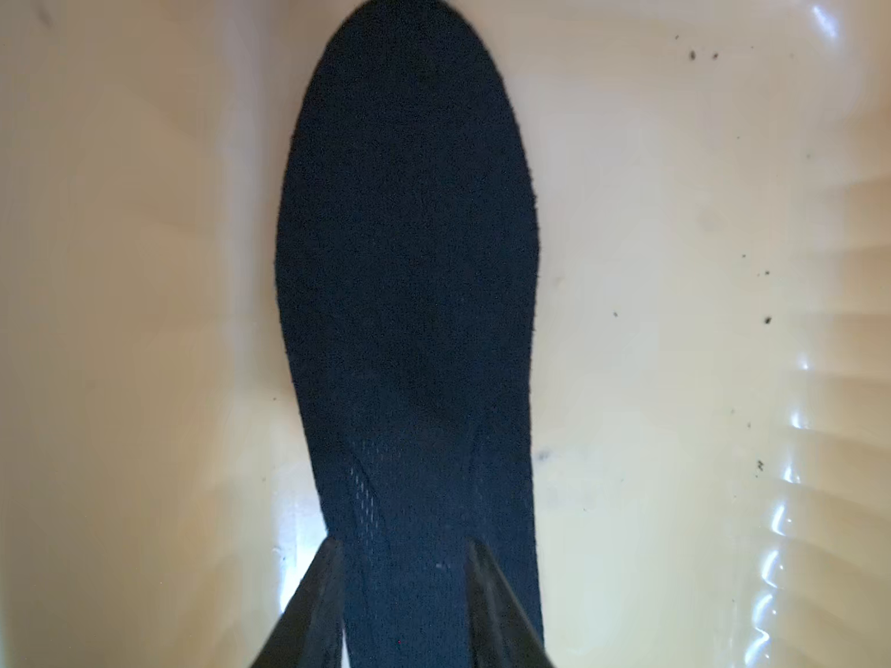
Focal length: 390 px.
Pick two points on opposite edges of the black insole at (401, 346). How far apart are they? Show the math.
Real span ≈ 7.4 cm
Opposite edges: (286, 347), (530, 345)
Span in pixels = √((530 − 286)² + (347 − 345)²) = 244 px
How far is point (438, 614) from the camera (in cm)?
12.5
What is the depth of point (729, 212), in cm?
13.1
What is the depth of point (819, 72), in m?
0.13
